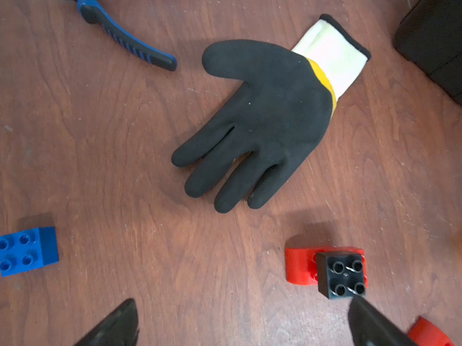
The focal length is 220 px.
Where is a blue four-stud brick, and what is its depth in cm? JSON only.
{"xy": [28, 251], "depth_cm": 18.0}
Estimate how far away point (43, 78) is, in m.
0.217
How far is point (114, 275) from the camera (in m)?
0.202
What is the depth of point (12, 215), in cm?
19.9
